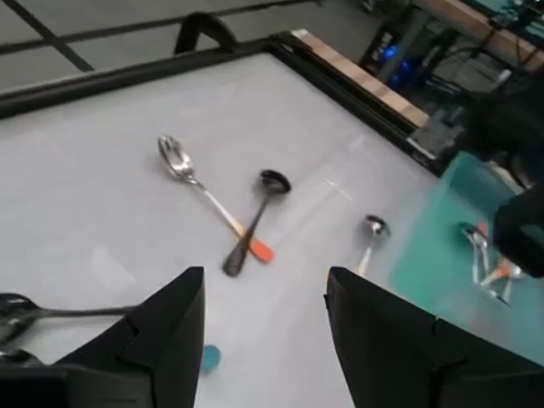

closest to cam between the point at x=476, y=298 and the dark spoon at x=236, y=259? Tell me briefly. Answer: Looks like the dark spoon at x=236, y=259.
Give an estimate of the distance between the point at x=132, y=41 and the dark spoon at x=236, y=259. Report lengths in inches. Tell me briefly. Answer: Around 86.6 in, point to point.
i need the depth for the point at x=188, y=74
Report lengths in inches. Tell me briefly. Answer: Looks like 22.3 in.
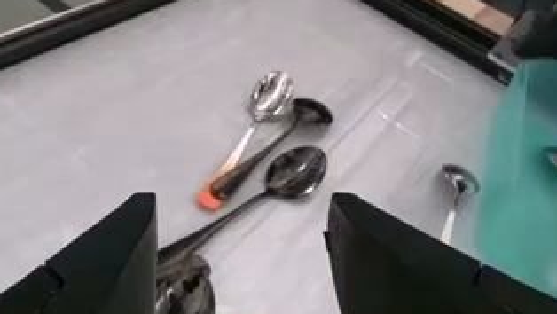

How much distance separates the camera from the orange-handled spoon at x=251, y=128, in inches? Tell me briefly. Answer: The orange-handled spoon at x=251, y=128 sits about 19.4 in away.
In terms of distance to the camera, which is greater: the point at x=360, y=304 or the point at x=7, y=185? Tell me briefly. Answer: The point at x=7, y=185 is more distant.
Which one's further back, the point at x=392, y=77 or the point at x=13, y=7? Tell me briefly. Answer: The point at x=13, y=7, it's more distant.
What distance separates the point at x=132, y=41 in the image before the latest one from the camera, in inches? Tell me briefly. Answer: Maybe 87.3 in.
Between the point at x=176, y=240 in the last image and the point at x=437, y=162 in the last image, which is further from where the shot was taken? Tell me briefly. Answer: The point at x=437, y=162 in the last image sits farther back.
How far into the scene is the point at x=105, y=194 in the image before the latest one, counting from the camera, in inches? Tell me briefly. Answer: 14.5 in, roughly.
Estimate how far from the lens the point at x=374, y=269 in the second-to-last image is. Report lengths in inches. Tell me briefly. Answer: The camera is 17.7 in from the point at x=374, y=269 in the second-to-last image.
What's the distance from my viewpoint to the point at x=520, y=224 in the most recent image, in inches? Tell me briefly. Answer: Looks like 18.7 in.
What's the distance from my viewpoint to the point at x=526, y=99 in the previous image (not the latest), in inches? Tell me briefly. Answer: Approximately 21.2 in.
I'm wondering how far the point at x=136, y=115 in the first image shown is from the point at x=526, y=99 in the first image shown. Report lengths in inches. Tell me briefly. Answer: The distance is about 18.7 in.
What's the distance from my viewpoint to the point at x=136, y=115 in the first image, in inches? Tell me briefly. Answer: I'd say 18.1 in.
